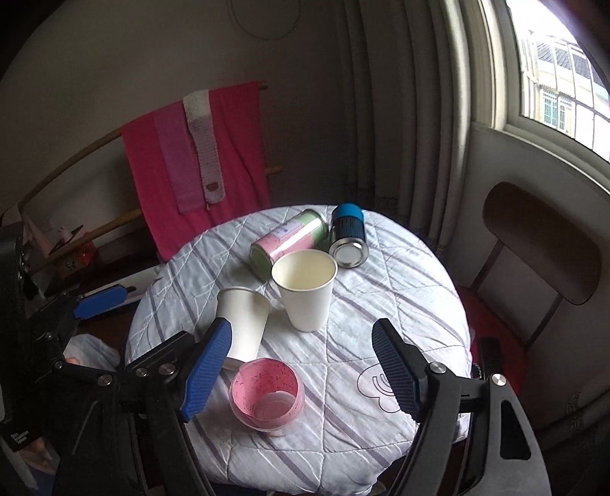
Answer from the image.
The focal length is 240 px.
For the point at <154, 156> versus the pink plastic cup at pixel <267, 394>, the deeper object is the point at <154, 156>.
The distance from the point at <309, 432> to the pink plastic cup at pixel <267, 394> is 6 centimeters.
Going straight from the point at <111, 180> to the point at <154, 156> covers 53 centimeters.
The point at <314, 179> is at a depth of 147 centimeters.
For the point at <207, 214> versus the point at <429, 184>, closer to the camera is the point at <429, 184>.
The photo places the point at <164, 218> at a depth of 105 centimeters.
